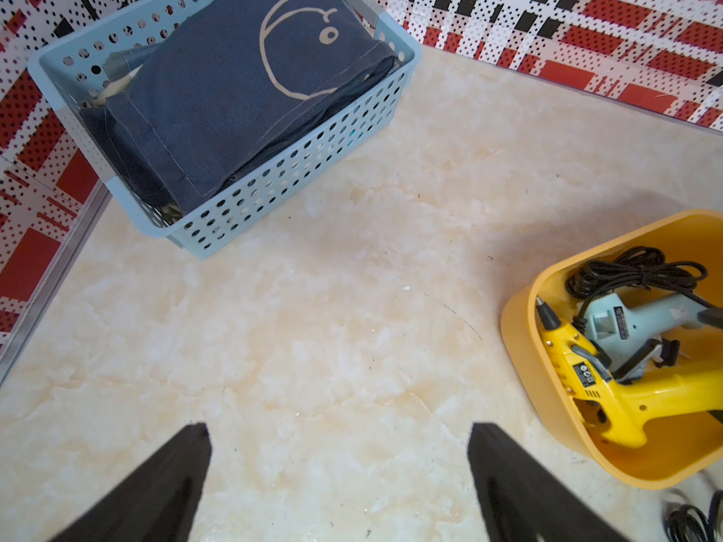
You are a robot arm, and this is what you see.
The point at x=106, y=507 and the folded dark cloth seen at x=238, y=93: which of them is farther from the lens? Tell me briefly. the folded dark cloth seen at x=238, y=93
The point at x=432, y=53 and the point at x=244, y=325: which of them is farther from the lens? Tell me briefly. the point at x=432, y=53
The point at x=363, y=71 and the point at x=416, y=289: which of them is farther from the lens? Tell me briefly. the point at x=416, y=289
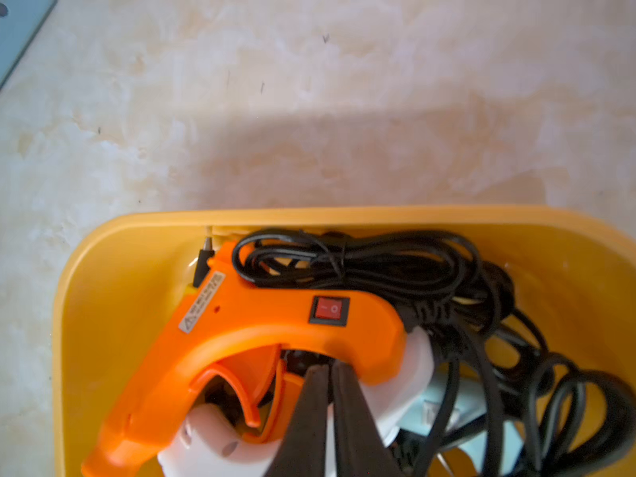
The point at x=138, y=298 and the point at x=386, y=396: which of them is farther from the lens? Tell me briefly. the point at x=138, y=298
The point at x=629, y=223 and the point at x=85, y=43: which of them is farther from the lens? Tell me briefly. the point at x=85, y=43
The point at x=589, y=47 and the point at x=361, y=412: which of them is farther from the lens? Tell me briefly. the point at x=589, y=47
